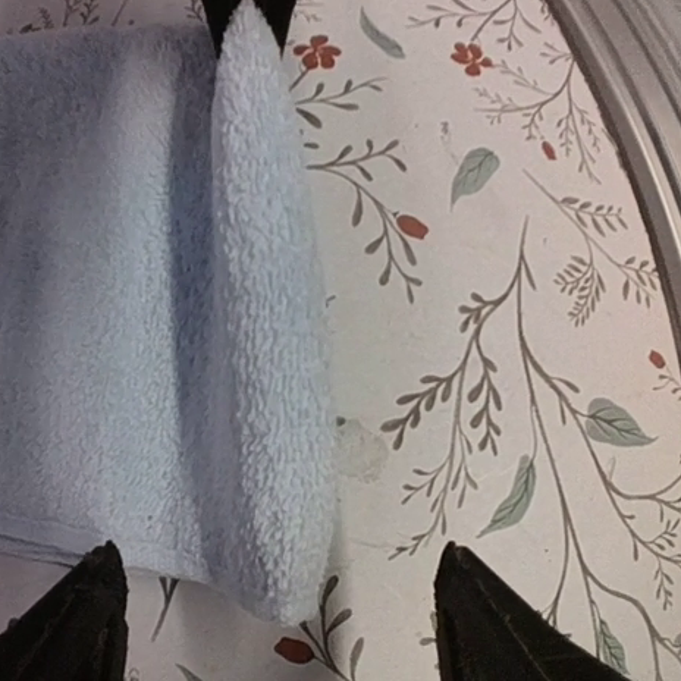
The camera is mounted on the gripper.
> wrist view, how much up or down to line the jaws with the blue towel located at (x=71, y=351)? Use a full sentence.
For the arm to point straight at the blue towel, its up/down shift in the gripper's own frame is 1.9 centimetres up.
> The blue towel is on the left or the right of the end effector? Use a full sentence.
Horizontally, the blue towel is offset from the gripper to the left.
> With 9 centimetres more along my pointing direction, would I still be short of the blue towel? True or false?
false
